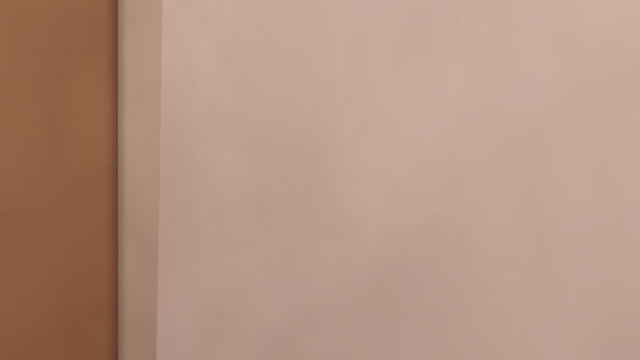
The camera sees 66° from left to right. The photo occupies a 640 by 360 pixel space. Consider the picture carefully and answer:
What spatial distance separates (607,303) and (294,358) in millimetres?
493

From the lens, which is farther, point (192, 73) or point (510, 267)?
point (192, 73)

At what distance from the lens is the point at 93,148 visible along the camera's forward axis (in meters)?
1.24

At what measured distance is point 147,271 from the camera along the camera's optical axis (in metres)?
1.26

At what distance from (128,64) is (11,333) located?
27.44 inches

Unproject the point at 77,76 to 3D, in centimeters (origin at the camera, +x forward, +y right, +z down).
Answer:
(117.3, -57.4, -24.5)

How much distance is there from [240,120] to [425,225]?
1.246 ft

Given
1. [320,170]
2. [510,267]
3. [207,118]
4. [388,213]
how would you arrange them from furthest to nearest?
[207,118]
[320,170]
[388,213]
[510,267]

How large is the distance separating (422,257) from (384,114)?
19.6 centimetres

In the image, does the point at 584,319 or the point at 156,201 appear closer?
the point at 584,319

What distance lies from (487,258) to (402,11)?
0.33 meters

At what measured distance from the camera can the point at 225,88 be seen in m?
0.87

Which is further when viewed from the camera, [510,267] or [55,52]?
[55,52]

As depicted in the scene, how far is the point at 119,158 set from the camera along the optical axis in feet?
4.22

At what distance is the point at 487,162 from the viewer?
58.2 cm

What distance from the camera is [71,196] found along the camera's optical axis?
3.994ft

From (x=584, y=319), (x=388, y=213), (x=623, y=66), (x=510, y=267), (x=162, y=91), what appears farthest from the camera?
(x=162, y=91)

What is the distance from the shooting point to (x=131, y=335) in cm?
134.5

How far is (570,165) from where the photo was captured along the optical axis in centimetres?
52.5

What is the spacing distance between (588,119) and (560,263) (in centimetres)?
15.7

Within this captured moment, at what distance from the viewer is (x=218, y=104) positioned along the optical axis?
885 millimetres

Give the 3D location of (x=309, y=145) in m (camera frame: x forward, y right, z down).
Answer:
(0.757, -0.016, -0.053)

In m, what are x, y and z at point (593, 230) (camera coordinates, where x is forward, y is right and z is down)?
(0.518, 0.286, 0.053)
